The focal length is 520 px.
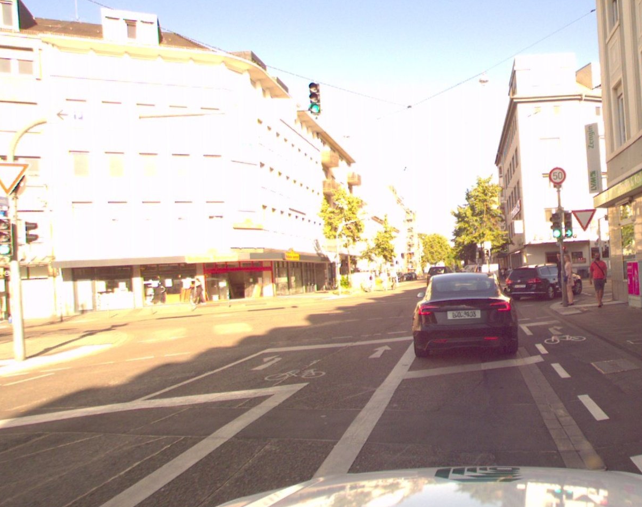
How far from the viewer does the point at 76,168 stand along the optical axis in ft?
135

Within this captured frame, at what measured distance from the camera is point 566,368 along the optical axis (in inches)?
271

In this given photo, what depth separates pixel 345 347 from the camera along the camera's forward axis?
11188 millimetres

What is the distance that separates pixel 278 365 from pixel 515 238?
48.4 m

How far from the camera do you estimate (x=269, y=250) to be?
40.6 meters

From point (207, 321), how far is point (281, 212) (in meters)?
23.1

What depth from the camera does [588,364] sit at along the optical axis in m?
6.89

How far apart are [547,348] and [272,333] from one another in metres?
8.14

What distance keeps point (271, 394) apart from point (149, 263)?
29.6m

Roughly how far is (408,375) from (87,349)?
35.5 ft

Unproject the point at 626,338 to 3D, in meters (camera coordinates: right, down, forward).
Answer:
(5.28, 1.48, 8.02)

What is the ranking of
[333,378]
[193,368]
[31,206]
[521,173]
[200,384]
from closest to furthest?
[333,378]
[200,384]
[193,368]
[31,206]
[521,173]

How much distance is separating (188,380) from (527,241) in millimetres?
39637

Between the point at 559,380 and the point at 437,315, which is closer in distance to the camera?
the point at 559,380

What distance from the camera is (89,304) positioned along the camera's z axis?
120 ft

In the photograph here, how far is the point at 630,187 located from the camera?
41.8ft

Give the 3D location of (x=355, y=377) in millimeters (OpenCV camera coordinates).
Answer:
(554, 1804, 7764)

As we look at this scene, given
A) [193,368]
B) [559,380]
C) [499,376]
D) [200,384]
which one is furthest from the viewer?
[193,368]

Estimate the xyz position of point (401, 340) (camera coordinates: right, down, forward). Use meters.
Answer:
(1.81, 1.90, 11.42)

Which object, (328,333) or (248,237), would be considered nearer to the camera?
(328,333)

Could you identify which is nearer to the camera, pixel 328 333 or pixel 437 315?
pixel 437 315

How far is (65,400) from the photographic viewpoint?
8.29 meters

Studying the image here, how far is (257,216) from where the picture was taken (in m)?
39.1
